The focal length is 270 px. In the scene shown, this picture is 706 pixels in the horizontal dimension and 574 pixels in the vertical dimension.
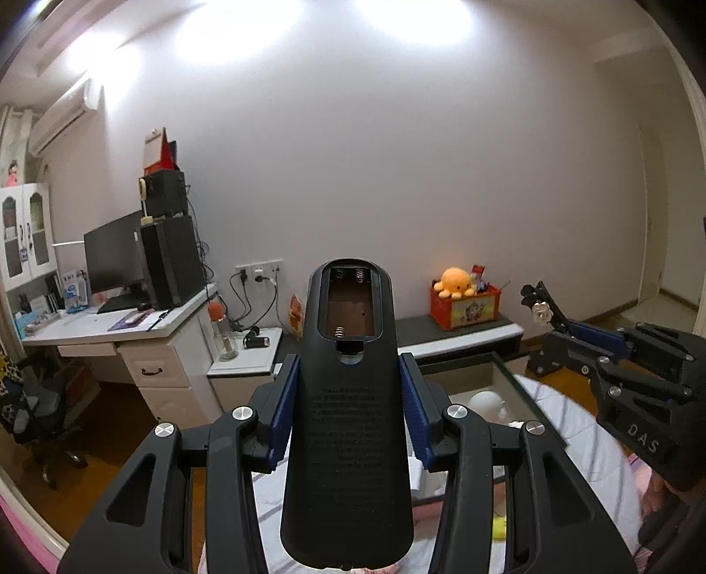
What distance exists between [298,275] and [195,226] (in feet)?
1.947

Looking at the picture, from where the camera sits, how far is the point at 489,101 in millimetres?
1104

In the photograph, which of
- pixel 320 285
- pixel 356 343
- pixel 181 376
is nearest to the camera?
pixel 356 343

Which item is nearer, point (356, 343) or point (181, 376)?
point (356, 343)

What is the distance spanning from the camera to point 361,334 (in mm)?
115

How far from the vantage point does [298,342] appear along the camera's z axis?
4.254 feet

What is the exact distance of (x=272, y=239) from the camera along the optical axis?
1.258 m

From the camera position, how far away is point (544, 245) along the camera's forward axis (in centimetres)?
138.5

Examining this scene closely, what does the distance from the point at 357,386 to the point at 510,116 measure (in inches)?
69.49

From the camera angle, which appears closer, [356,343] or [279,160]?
[356,343]

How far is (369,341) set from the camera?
0.354ft

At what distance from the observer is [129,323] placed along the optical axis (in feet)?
2.736

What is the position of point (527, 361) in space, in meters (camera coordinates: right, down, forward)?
(0.922, 0.360, 1.134)

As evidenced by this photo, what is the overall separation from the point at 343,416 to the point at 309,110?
1351 millimetres

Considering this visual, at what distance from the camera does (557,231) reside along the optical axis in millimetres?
1365

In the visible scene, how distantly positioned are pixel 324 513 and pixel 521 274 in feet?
5.765

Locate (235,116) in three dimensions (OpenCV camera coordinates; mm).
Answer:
(-542, -849, 1051)

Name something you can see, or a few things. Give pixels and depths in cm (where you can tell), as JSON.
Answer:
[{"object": "round striped table", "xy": [587, 442]}, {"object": "tray", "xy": [521, 389], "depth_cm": 32.1}, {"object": "black remote control", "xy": [349, 424], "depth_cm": 8.5}]
